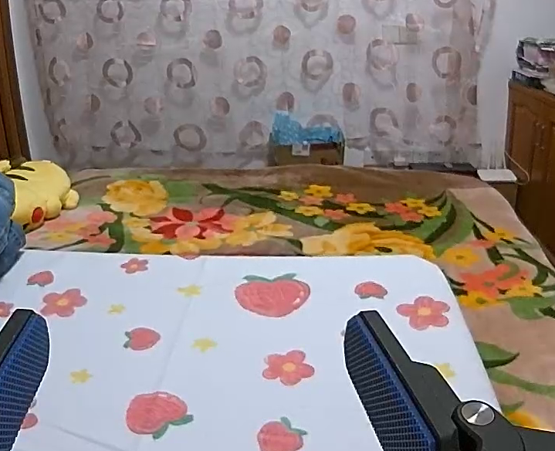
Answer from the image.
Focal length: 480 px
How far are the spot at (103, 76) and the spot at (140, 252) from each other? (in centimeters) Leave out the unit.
149
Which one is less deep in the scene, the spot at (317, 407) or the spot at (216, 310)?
spot at (317, 407)
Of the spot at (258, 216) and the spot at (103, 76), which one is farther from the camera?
spot at (103, 76)
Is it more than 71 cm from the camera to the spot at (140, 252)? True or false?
true
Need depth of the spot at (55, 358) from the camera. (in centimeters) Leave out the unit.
42
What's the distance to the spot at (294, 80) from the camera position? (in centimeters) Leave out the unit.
223
